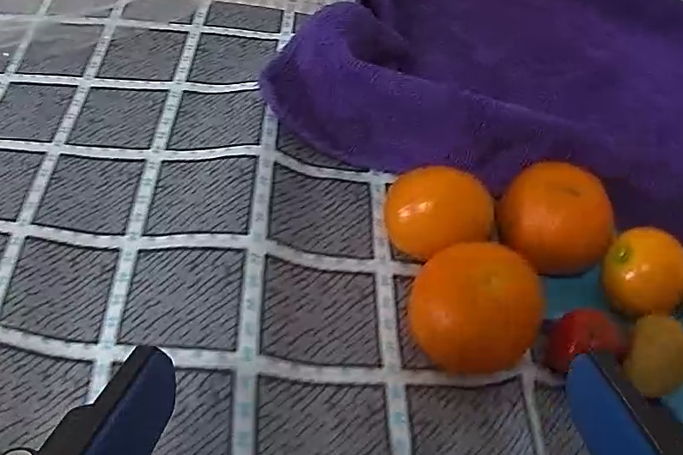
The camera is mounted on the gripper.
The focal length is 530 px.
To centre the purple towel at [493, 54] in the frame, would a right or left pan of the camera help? right
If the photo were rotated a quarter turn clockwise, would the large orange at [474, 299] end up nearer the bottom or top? bottom
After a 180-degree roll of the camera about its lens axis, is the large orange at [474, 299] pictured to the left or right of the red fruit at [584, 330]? right
